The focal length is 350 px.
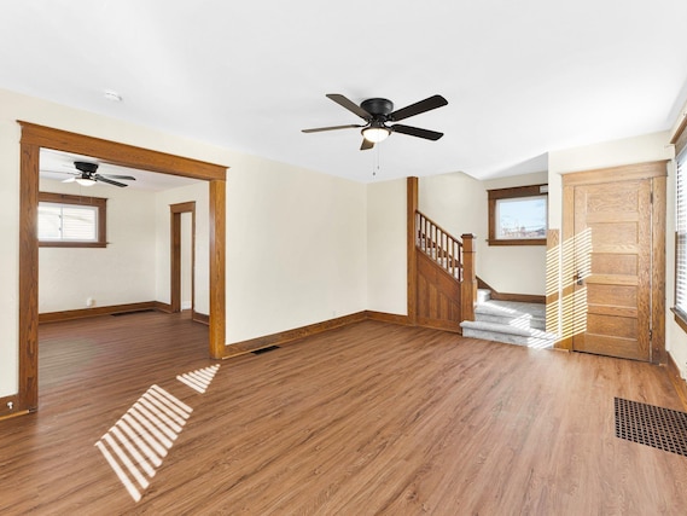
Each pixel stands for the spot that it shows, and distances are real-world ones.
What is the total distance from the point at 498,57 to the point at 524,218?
454cm

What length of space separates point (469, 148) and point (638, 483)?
368 centimetres

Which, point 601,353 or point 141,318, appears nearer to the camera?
point 601,353

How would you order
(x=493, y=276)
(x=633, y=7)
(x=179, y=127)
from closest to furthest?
(x=633, y=7), (x=179, y=127), (x=493, y=276)

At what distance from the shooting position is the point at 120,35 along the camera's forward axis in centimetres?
214

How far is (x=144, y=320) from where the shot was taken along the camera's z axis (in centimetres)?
667

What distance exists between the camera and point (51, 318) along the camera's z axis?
646 cm

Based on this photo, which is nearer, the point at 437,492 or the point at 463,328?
the point at 437,492

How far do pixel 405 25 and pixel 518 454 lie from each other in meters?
2.79

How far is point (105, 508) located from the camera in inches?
71.9

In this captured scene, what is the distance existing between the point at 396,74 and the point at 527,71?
38.3 inches

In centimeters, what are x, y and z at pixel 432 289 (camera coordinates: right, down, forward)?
(153, 54, 594)

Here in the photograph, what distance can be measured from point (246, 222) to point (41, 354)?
3.07 meters

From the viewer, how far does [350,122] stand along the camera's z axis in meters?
3.66

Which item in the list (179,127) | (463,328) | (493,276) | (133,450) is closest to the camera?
(133,450)

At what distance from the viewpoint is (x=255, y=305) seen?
4.80 metres

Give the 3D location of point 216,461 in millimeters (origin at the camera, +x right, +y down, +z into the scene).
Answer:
(-813, 1303, 2243)

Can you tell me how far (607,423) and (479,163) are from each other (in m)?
3.72

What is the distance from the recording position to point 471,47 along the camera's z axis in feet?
7.49

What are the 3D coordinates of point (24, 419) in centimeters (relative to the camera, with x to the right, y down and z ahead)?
(-254, 129, 281)

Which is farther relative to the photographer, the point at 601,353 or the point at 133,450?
the point at 601,353

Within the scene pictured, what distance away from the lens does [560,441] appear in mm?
2420

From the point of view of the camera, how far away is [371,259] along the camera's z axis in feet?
22.0
